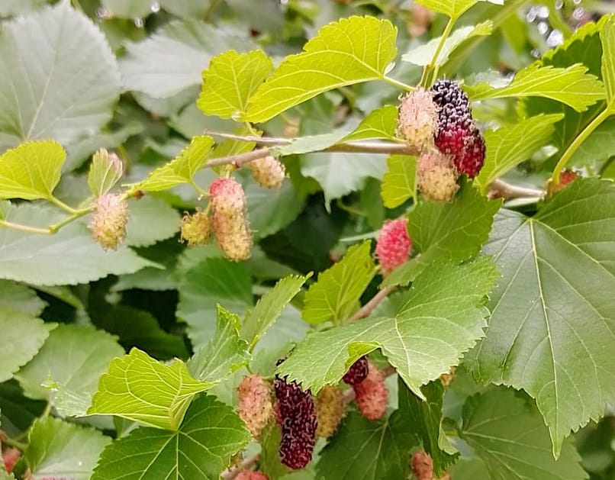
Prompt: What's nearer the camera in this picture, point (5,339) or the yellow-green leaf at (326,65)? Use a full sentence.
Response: Of point (5,339) and the yellow-green leaf at (326,65), nearest the camera position is the yellow-green leaf at (326,65).

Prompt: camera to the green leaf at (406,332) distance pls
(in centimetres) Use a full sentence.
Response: Seen from the camera, the green leaf at (406,332) lies at a depth of 27.0cm.

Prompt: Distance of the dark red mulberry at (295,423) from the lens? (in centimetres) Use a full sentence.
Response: Seen from the camera, the dark red mulberry at (295,423) lies at a depth of 29.1cm.

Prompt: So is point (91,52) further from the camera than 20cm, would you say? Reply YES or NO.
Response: YES

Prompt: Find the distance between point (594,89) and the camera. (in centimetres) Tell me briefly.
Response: The z-distance from the camera to point (594,89) is 29.3cm.

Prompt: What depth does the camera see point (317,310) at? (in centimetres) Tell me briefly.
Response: Point (317,310) sits 32.5cm from the camera.

